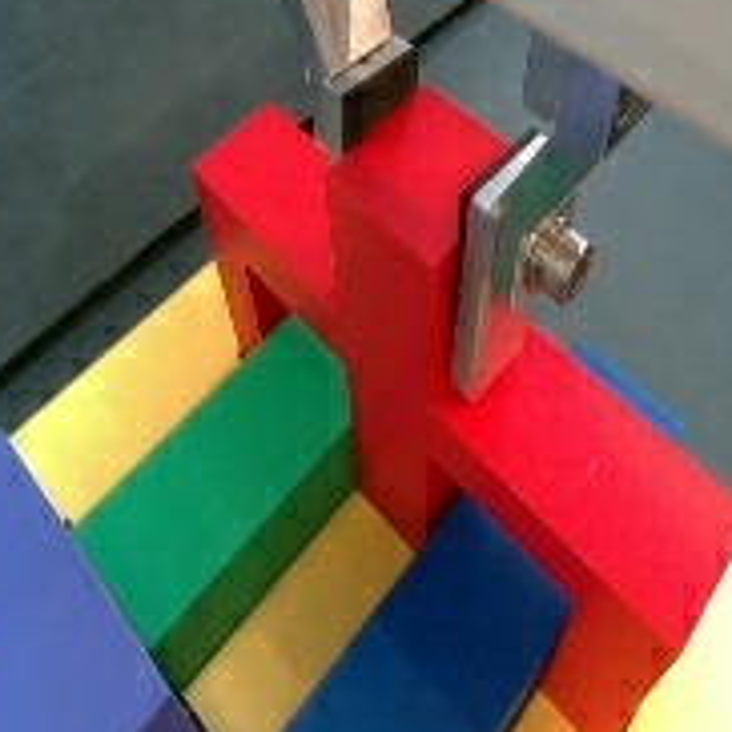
what is distance of pixel 468,701 to the camera
I need it in mm.
Answer:
146
Identify the one closer to the camera: pixel 331,677 or pixel 82,717.
Answer:
pixel 82,717
distance from pixel 331,677 to pixel 82,717 in mm?
Answer:
65
